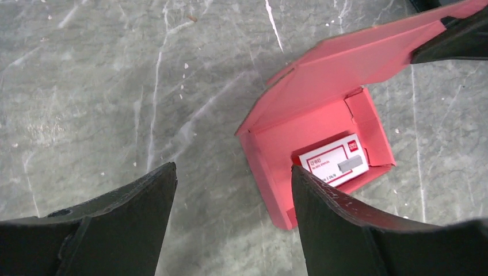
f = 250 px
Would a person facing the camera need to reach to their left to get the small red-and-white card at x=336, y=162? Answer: yes
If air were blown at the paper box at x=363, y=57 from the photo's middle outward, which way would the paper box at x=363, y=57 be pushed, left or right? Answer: right
